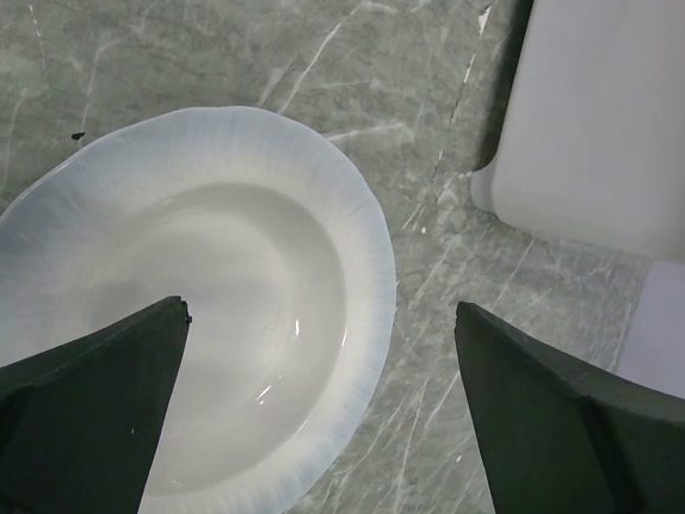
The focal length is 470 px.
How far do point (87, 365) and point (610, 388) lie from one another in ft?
0.32

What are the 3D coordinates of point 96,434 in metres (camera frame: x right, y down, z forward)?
(-0.050, 0.036, 0.094)

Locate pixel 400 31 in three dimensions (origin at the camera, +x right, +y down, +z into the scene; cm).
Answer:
(3.6, -14.1, 29.1)

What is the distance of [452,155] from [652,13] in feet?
0.47

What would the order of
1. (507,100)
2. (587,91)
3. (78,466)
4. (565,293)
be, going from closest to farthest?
1. (78,466)
2. (587,91)
3. (507,100)
4. (565,293)

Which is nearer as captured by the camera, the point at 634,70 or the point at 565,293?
the point at 634,70

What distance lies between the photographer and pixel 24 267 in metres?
0.15

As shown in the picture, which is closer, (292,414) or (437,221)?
(292,414)

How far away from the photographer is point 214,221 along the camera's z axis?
0.762 feet

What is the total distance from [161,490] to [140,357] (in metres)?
0.13

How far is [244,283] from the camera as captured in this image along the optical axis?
25.1cm

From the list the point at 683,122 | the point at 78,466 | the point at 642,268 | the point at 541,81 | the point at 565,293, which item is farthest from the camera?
the point at 642,268

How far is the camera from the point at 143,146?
16.5 centimetres

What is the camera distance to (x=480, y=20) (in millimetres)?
341

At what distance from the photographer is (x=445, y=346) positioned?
39.6 centimetres

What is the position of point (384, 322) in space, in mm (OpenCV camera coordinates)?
(25, 38, 273)

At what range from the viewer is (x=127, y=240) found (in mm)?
206

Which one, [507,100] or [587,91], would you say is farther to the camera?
[507,100]

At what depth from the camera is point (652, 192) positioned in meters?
0.26

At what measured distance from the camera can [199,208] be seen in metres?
0.22

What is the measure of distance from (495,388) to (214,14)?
0.20m

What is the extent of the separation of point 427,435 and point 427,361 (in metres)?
0.07

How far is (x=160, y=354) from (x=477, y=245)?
319 millimetres
